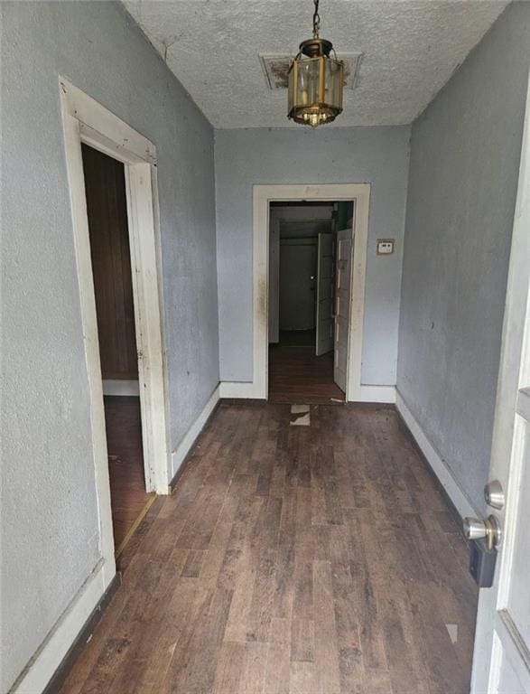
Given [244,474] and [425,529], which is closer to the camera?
[425,529]

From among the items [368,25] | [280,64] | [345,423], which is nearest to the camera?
[368,25]

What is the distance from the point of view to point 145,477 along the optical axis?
2.70 meters

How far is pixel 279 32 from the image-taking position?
86.0 inches

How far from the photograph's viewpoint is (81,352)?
1.61m

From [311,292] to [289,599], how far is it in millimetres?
7306

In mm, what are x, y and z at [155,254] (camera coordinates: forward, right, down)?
(2457, -640, -542)

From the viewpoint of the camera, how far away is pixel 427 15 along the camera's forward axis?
80.5 inches

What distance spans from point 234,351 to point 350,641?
297 centimetres

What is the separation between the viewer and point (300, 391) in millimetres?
4695

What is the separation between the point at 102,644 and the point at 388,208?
3813 millimetres

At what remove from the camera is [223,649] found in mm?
1612

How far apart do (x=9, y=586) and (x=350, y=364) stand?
3.47 meters

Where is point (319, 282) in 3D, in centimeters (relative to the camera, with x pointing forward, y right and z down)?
(604, 78, -93)

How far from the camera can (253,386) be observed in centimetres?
435

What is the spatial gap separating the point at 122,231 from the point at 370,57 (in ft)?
8.50

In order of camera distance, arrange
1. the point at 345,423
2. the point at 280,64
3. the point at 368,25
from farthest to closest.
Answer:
1. the point at 345,423
2. the point at 280,64
3. the point at 368,25

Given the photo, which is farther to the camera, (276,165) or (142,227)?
(276,165)

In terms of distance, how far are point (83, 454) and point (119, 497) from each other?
1.15 meters

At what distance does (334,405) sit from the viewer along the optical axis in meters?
4.29

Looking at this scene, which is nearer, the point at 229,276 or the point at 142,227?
the point at 142,227

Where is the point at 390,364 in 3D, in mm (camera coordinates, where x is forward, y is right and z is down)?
(4203, 1258, 176)

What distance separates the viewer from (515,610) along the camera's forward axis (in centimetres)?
77
